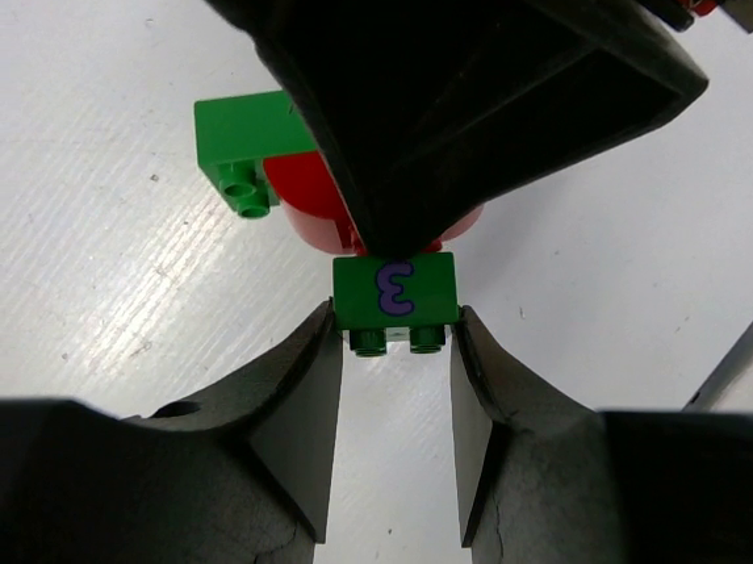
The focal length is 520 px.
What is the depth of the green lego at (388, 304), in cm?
13.2
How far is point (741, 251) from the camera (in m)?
0.270
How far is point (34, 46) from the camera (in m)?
0.205
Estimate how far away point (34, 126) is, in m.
0.209
